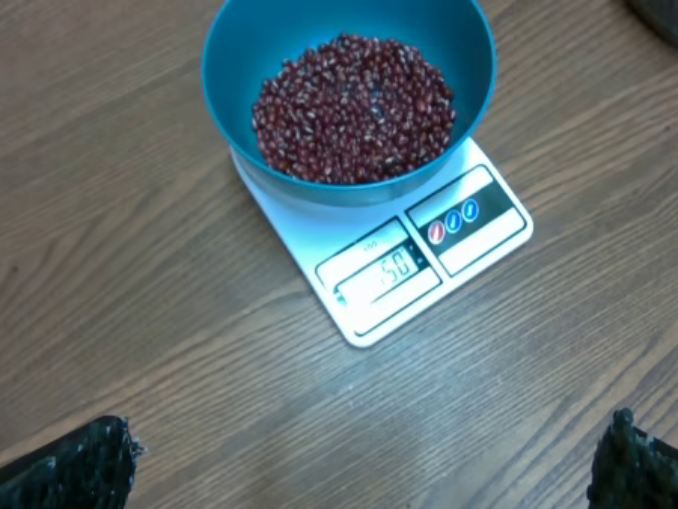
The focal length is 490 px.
where's the blue bowl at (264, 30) from the tool tip, lateral vertical and depth
Answer in meters. A rough figure will do.
Left: 0.07 meters, up: 0.07 meters, forward: 0.29 meters
gripper has to go left to reach the white scale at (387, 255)? (Y/N)
N
